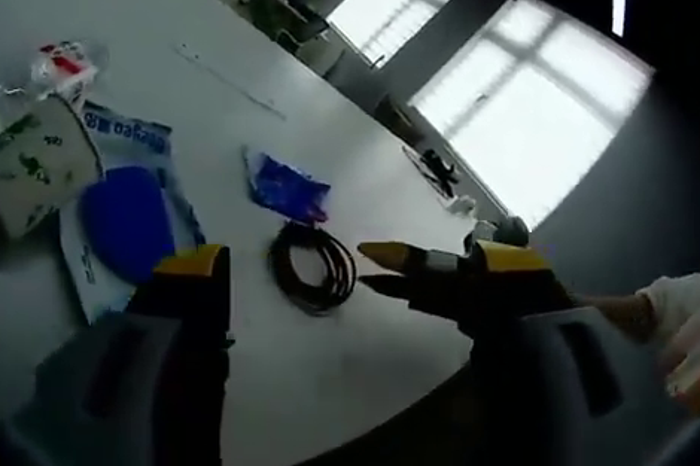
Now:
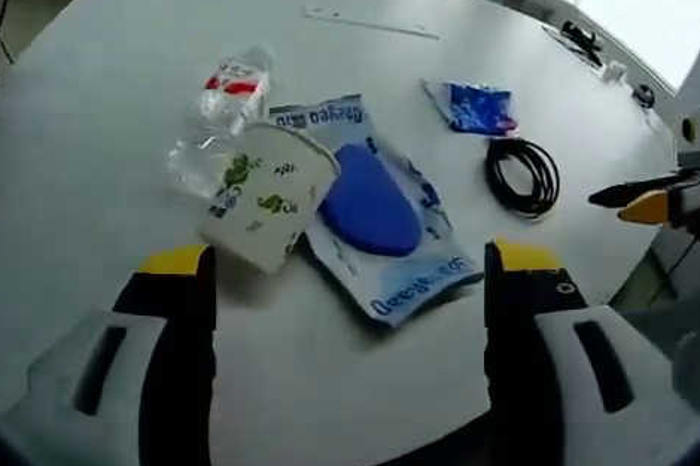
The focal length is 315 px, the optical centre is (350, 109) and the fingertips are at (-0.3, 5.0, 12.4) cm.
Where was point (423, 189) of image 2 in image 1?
[195, 239]
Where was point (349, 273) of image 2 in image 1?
[85, 277]
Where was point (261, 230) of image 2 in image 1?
[12, 183]
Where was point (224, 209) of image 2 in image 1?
out of view
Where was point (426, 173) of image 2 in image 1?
[205, 227]
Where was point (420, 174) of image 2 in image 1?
[198, 225]
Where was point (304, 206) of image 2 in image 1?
[57, 184]
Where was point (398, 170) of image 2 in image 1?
[177, 211]
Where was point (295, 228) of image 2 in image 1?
[43, 201]
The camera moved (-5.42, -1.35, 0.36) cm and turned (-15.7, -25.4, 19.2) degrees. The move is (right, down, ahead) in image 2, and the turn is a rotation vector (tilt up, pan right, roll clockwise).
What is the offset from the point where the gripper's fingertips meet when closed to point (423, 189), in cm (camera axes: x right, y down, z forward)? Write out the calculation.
Match in image 1: (195, 239)
Lens distortion: too large to triangulate
Depth by eye ~ 27.6 cm
Right of the camera ~ 6.7 cm
Down from the camera ~ 7.4 cm
From the fingertips = (right, down, depth) - fingertips = (6.7, 7.4, 27.6) - (-0.3, 5.0, 12.4) = (7.0, 2.4, 15.2) cm
Would closing now pinch that exact spot? no
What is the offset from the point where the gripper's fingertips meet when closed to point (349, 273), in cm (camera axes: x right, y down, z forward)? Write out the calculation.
Match in image 1: (85, 277)
Lens distortion: too large to triangulate
Depth by eye ~ 18.9 cm
Right of the camera ~ -0.1 cm
Down from the camera ~ 10.9 cm
From the fingertips = (right, down, depth) - fingertips = (-0.1, 10.9, 18.9) - (-0.3, 5.0, 12.4) = (0.2, 5.9, 6.5) cm
Would closing now pinch that exact spot? no
